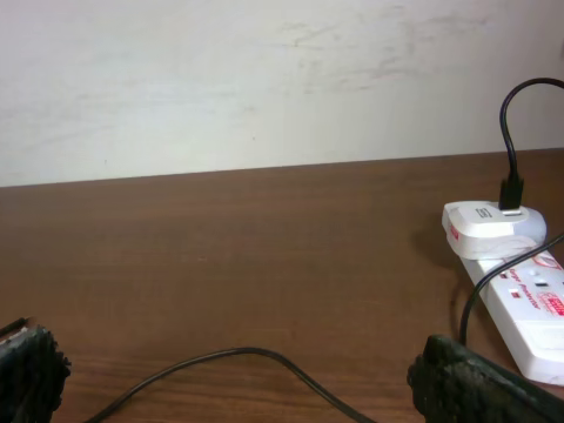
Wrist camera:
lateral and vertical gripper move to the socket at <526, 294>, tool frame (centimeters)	right: 21.6, down: 10.6
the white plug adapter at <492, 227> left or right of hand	right
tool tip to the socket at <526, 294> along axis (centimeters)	16.4
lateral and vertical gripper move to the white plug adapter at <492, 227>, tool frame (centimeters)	right: 21.1, down: 7.5
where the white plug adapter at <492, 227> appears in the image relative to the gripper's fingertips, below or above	above
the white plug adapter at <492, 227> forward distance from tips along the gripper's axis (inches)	8.4
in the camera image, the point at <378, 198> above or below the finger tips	above
